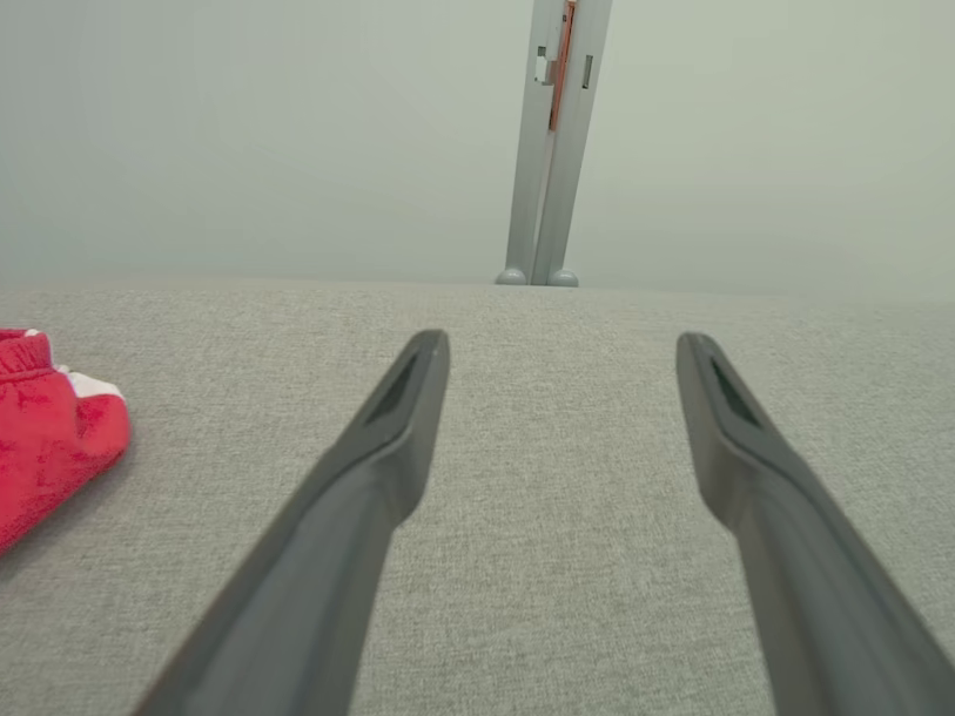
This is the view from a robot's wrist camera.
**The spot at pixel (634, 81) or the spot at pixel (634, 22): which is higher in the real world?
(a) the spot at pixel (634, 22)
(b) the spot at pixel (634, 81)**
(a)

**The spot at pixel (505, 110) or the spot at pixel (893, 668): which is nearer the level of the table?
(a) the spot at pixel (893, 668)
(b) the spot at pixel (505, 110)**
(b)

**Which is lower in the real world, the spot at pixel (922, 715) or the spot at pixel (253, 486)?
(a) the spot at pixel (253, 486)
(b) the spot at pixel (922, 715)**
(a)

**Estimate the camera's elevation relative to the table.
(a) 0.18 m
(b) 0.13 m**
(a)

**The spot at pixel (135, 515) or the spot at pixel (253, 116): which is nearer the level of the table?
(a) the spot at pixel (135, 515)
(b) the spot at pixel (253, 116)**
(a)

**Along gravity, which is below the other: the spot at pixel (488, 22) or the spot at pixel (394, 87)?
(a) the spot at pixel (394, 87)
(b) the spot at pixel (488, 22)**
(a)

